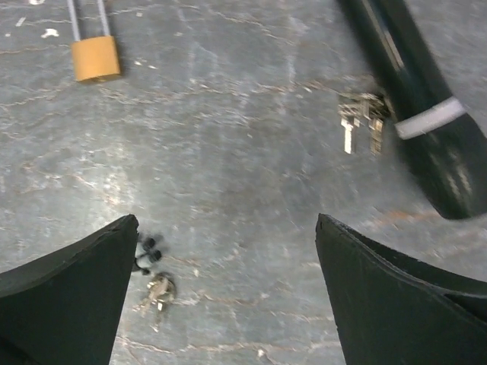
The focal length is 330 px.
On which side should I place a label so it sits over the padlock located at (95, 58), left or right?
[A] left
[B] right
A
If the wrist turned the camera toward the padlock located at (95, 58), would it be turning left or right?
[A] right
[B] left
B
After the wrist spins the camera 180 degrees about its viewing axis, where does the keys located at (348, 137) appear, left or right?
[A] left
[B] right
A
